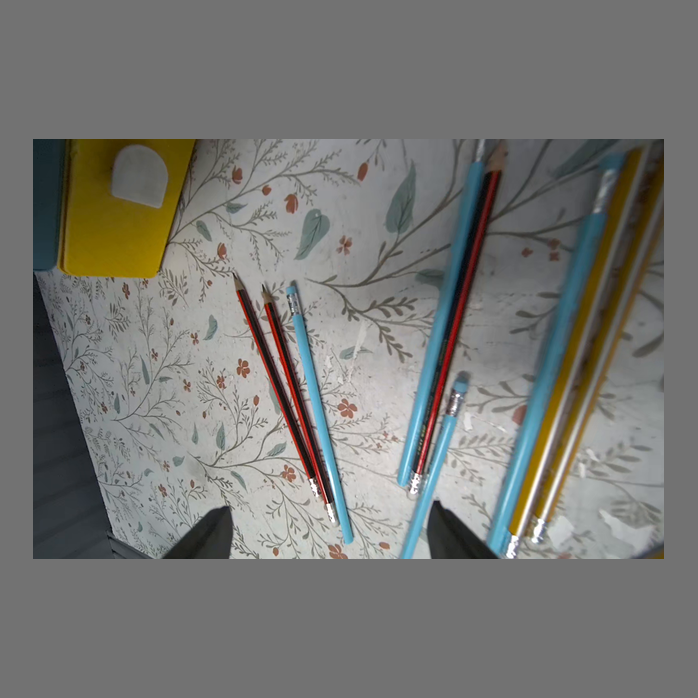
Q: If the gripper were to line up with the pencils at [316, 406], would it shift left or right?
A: Left.
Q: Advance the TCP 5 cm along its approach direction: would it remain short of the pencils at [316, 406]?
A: Yes.
